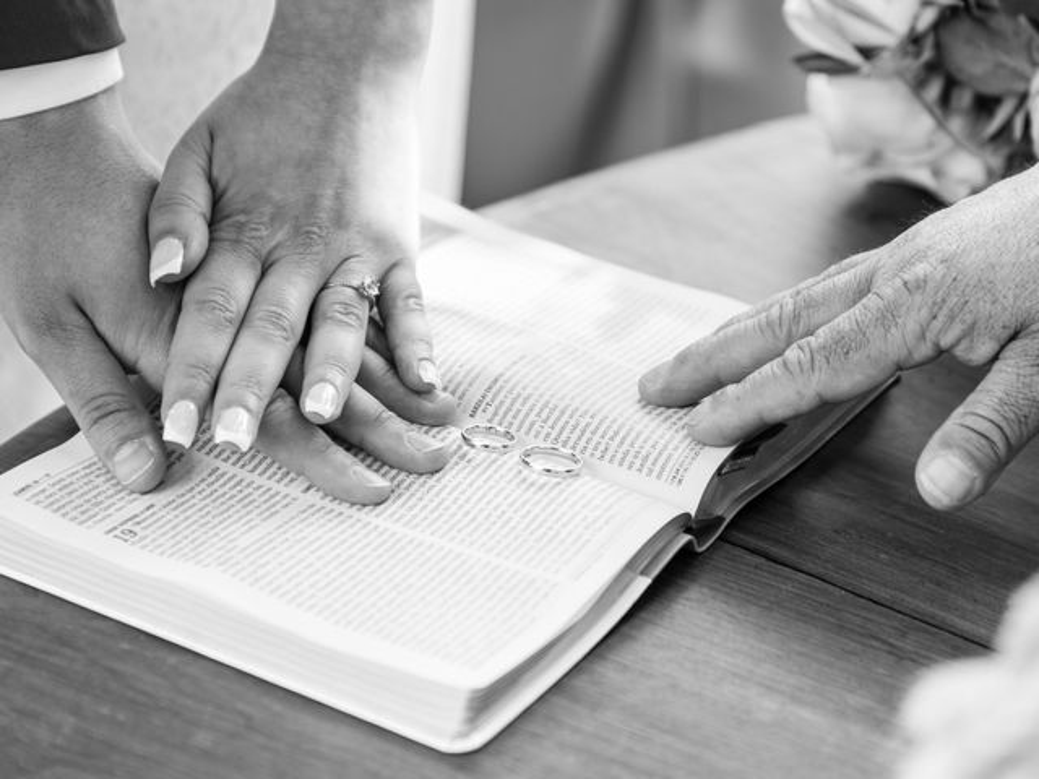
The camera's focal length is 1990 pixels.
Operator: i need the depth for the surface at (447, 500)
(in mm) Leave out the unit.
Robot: 641
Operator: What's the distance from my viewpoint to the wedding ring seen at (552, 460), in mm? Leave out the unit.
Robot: 665
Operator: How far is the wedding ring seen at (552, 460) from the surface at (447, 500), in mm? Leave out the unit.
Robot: 44
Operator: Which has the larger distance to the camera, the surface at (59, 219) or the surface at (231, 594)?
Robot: surface at (59, 219)
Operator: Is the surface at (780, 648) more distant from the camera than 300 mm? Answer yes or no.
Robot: yes
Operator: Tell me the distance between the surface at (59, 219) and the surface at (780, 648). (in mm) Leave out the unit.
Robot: 287
